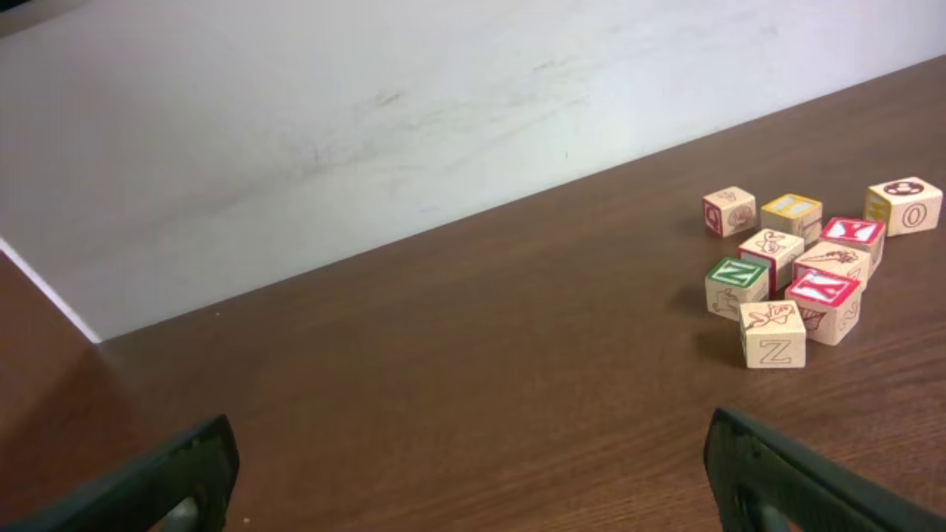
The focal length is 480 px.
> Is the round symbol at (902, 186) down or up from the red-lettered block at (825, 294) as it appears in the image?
up
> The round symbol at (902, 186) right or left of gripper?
right
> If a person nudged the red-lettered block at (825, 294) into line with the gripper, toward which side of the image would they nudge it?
left
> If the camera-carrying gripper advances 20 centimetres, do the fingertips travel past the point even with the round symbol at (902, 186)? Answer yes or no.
No
